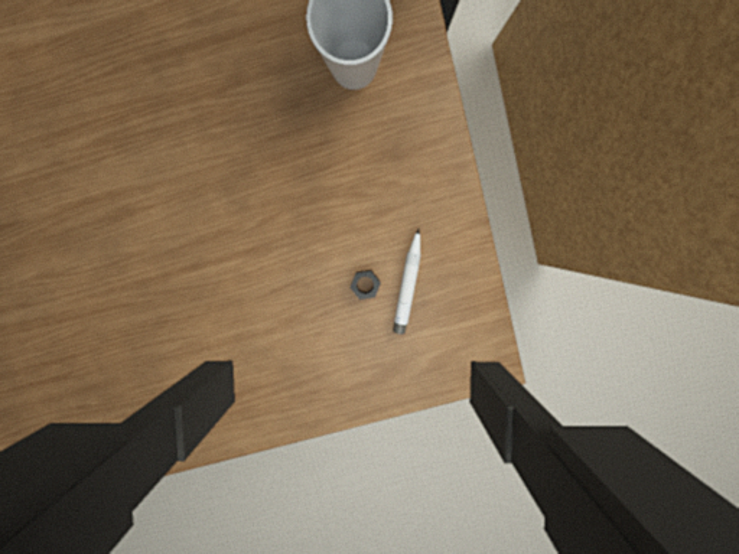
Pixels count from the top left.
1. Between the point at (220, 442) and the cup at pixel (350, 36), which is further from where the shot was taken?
Between the cup at pixel (350, 36) and the point at (220, 442), the object deeper in the scene is the point at (220, 442).
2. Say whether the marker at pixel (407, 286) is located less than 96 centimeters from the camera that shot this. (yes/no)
Yes
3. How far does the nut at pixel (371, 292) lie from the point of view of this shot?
Looking through the camera, the nut at pixel (371, 292) is about 39.8 centimeters away.
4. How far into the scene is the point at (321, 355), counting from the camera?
Along the camera's viewing axis, the point at (321, 355) is 42.7 centimeters out.
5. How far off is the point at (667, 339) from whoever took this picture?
Seen from the camera, the point at (667, 339) lies at a depth of 111.9 centimeters.
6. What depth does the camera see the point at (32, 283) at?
The camera depth at the point at (32, 283) is 41.6 centimeters.
